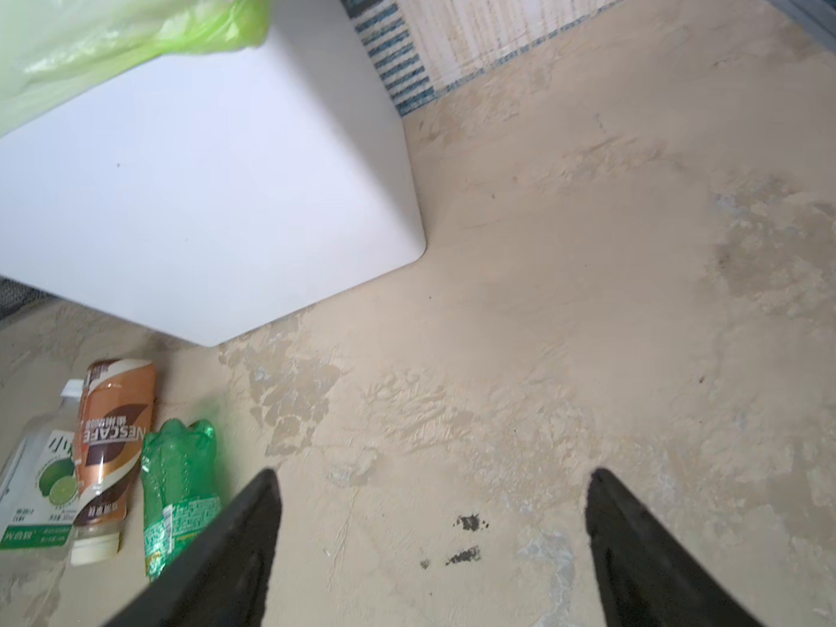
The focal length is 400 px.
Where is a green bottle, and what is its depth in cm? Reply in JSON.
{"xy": [179, 452], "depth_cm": 32.9}
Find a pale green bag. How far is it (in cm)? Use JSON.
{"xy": [16, 10], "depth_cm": 16.3}
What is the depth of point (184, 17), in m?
0.177
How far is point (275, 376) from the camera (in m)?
0.381
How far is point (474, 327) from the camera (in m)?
0.324
